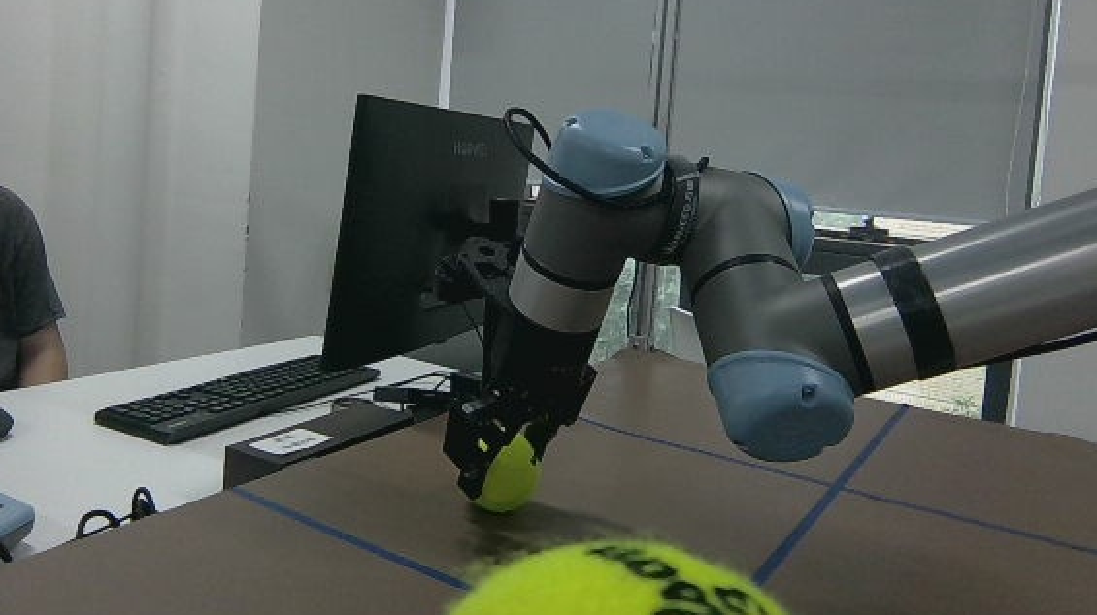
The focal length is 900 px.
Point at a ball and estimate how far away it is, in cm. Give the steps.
Pixel: (509, 484)
Edges: (497, 511), (529, 442)
Apparent size = sqrt((529 - 497)**2 + (511 - 442)**2) = 76 px
Actual size ~ 6.0 cm
Depth = focal length * actual size / apparent size = 900 * 6.0 / 76 = 71.1 cm
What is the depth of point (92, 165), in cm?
243.6
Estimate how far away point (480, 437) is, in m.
0.674
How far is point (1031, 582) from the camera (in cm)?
68.8
